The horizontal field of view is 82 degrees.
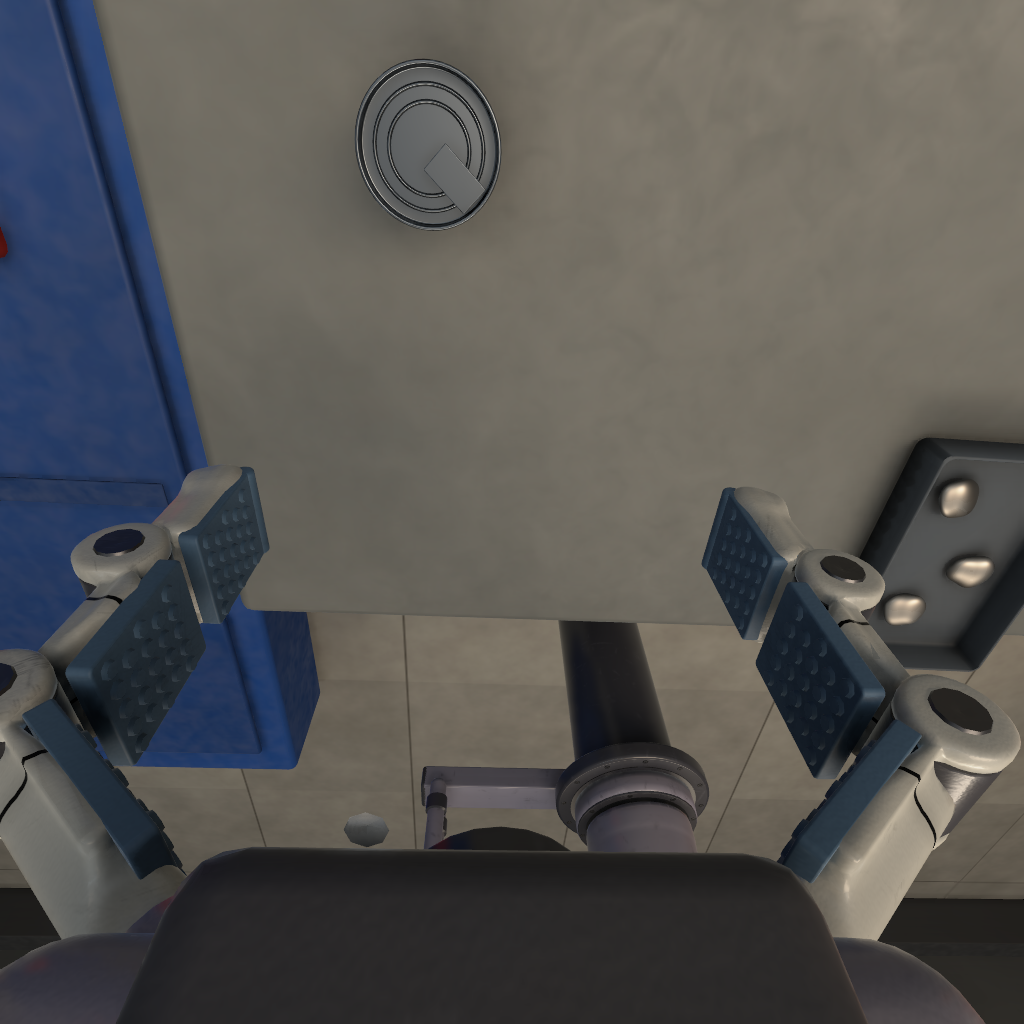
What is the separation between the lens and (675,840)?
1.860 feet

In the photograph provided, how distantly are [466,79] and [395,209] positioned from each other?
0.189 ft

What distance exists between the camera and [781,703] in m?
0.108

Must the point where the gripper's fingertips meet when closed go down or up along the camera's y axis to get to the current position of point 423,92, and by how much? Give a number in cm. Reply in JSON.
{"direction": "up", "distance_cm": 17.2}

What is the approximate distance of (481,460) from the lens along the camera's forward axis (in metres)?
0.461

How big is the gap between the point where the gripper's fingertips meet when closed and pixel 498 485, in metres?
0.334

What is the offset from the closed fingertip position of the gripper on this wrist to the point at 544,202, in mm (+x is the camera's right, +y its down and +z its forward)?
(25, -193, 224)

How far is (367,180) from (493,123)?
0.191 feet

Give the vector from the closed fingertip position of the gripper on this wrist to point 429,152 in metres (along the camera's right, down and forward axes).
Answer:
(-0.030, -0.154, 0.110)

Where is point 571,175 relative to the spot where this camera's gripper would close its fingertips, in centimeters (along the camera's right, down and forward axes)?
(4.1, -20.6, 21.7)

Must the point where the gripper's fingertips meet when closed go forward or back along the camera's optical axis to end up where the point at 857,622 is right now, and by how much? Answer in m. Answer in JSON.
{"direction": "back", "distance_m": 0.040}

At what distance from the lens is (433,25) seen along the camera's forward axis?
317 mm

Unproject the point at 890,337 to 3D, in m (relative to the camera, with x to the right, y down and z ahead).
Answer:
(0.267, -0.123, 0.414)

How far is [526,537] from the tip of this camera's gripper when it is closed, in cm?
36.3

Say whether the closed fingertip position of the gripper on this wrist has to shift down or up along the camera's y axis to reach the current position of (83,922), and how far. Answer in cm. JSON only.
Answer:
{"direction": "down", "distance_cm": 4.2}

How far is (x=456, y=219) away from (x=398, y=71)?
0.057 meters

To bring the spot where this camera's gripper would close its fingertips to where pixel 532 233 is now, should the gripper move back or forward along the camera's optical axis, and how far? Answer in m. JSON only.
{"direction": "forward", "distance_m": 0.234}

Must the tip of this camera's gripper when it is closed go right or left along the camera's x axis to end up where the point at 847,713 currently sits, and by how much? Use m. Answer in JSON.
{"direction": "right", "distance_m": 0.056}

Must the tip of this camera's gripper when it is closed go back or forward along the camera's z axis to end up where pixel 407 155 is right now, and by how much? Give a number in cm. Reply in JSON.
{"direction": "forward", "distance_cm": 11.1}

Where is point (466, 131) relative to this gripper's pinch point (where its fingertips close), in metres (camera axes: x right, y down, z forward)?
(-0.014, -0.161, 0.106)
